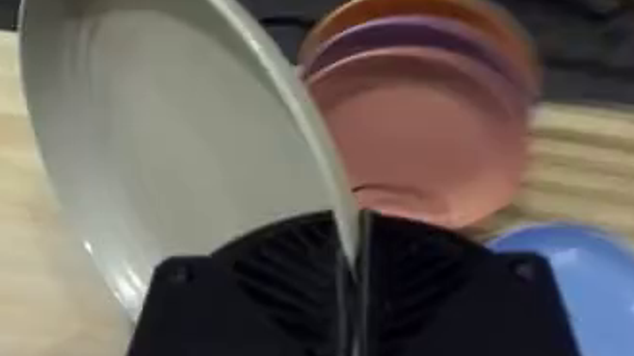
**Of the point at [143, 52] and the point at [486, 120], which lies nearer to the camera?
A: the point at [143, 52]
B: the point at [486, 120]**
A

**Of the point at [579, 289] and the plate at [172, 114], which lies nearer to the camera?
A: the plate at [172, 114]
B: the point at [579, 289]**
A

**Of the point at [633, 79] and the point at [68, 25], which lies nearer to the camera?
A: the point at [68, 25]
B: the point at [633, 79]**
A

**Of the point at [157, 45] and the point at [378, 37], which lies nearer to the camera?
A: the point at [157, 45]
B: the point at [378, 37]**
A

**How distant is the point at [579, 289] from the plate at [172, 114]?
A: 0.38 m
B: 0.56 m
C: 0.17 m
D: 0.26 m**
A

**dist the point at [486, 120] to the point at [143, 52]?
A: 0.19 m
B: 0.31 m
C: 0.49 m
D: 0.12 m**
B

